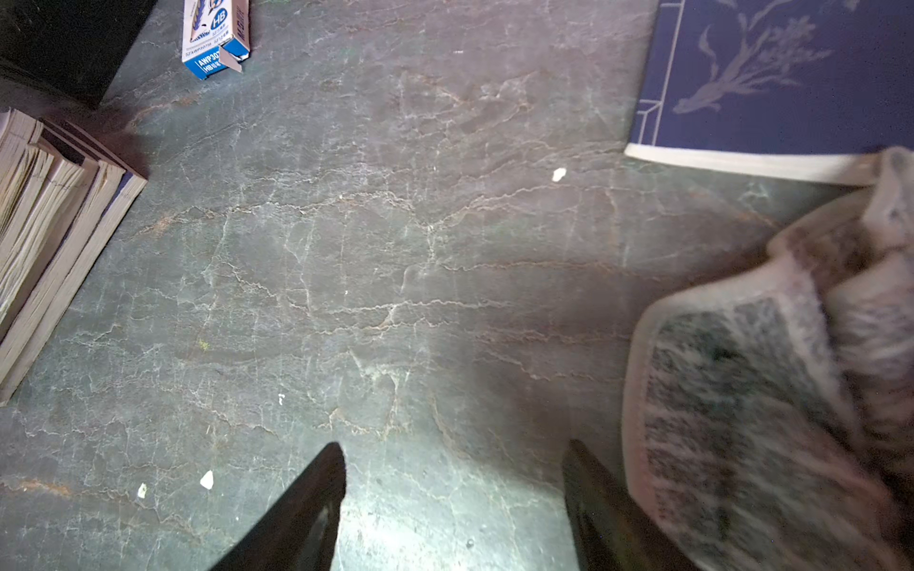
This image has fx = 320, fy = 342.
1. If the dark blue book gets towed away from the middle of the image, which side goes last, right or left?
Left
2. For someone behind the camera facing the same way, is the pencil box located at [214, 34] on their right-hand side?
No
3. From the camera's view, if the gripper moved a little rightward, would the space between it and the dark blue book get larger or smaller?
Smaller
